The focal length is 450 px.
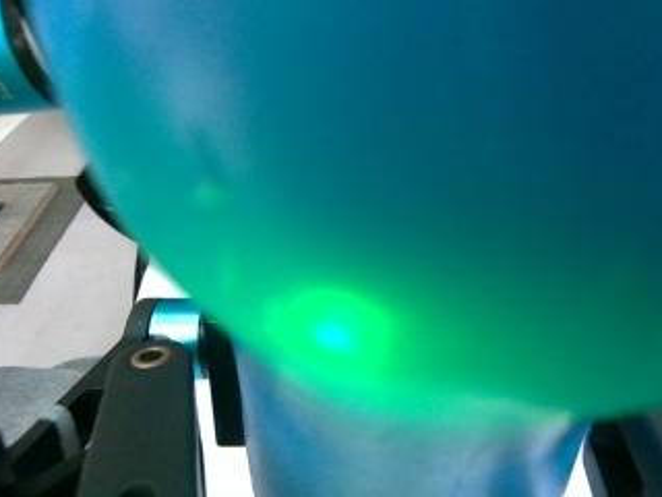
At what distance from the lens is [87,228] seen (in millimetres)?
1341

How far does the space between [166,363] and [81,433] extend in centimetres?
2.0

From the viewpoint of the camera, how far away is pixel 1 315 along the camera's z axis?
43.21 inches

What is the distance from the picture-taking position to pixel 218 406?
96mm

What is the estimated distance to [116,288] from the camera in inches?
45.66

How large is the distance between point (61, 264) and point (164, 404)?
54.09 inches

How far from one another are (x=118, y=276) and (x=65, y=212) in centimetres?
38.2

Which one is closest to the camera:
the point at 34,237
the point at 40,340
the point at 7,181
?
the point at 40,340

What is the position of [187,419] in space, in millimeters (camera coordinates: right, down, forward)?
(-21, 25, 64)

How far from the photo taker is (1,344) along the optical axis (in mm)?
1031

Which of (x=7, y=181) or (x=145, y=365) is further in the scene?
(x=7, y=181)

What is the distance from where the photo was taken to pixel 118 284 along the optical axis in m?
1.172

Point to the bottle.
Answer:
(425, 187)

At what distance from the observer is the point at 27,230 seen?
4.289ft

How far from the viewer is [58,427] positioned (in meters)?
0.072

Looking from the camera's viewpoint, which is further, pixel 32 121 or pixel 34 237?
pixel 32 121

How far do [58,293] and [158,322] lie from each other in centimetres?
125.4

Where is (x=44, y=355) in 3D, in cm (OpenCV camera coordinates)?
(-65.4, 24.3, 101.0)
